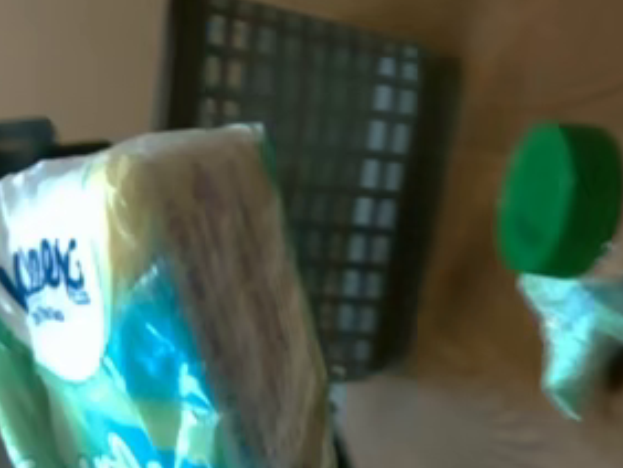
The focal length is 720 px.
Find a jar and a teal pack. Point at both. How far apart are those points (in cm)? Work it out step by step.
Jar: at (608, 195), depth ≈ 28.3 cm
Teal pack: at (122, 433), depth ≈ 8.6 cm
Gap in the image plane ≈ 16.4 cm
Depth gap = 28.3 - 8.6 = 19.7 cm
Straight-line distance = √(gap in the image plane² + depth gap²) = √(16.4² + 19.7²) = 25.6 cm
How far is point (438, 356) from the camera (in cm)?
58.3
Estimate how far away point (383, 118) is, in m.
0.695
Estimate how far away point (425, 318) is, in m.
0.622
